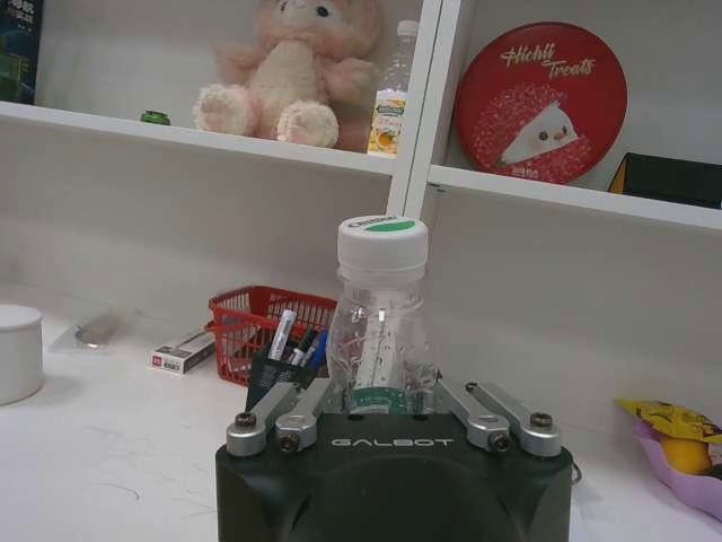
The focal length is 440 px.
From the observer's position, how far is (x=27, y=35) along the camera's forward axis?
830 millimetres

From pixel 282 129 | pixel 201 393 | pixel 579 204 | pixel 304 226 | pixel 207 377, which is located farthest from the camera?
pixel 304 226

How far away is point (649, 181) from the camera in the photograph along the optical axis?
0.552m

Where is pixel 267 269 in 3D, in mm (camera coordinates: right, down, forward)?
(-159, -8, 798)

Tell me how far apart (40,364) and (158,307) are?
323 mm

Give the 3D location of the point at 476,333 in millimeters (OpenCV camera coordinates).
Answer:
(198, 98, 726)

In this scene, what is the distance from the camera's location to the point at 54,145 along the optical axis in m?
0.873

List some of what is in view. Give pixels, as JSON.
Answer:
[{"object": "small clear bottle", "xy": [381, 305]}]

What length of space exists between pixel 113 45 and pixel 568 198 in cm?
83.7

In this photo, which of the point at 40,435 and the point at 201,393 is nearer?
the point at 40,435

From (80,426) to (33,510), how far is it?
0.130 metres

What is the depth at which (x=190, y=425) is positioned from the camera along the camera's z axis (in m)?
0.529

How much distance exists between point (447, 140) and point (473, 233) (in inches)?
6.35

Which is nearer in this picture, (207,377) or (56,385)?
(56,385)

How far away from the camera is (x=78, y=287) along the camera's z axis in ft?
2.971

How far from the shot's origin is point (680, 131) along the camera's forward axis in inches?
24.26

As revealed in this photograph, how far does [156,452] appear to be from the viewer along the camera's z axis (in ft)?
1.538

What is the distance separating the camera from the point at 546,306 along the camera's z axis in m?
0.694
